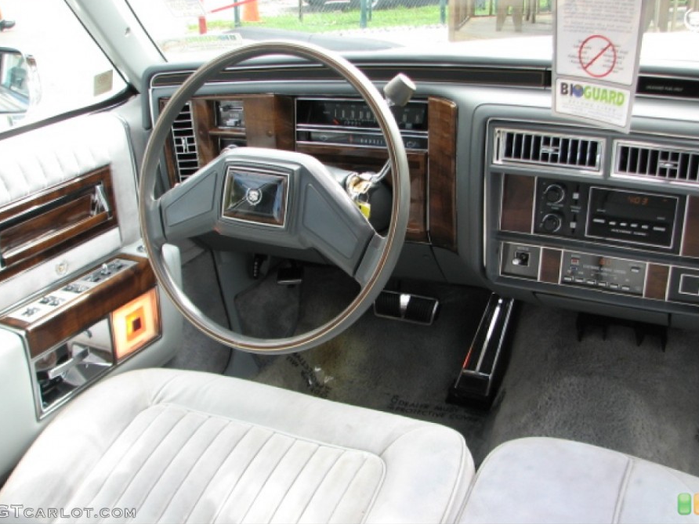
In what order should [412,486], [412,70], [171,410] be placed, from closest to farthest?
[412,486], [171,410], [412,70]

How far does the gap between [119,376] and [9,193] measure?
0.54 meters

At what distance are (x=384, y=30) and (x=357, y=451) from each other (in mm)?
1247

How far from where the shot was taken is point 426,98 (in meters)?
1.92

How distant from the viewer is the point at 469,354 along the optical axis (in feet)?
7.92

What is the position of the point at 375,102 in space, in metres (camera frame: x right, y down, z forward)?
(0.05, -0.30, 1.40)

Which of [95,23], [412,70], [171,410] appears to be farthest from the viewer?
[95,23]

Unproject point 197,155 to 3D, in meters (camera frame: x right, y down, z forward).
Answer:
(-0.46, -0.33, 2.31)

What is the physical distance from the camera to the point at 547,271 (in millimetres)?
1953

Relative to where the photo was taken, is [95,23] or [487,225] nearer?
[487,225]

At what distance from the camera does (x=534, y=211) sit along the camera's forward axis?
74.1 inches

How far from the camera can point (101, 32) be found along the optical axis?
2.33m

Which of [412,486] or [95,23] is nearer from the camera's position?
[412,486]

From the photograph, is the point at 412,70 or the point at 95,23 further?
the point at 95,23

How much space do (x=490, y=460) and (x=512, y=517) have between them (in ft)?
0.55

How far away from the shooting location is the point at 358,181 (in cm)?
173

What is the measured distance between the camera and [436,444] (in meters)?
1.42

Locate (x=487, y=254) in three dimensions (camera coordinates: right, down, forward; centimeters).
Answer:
(37, -2, 199)

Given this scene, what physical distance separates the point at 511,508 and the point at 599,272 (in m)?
0.84

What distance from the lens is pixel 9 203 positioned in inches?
72.3

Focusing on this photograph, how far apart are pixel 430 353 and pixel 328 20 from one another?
1.16 m

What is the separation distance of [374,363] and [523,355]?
525mm

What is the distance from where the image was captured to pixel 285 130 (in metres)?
2.13
